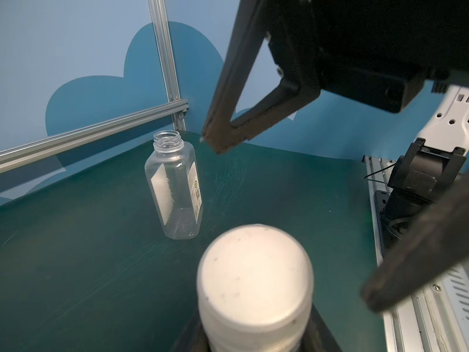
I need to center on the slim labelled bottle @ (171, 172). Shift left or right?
Left, judging by the image.
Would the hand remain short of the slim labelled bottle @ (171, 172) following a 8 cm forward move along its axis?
yes
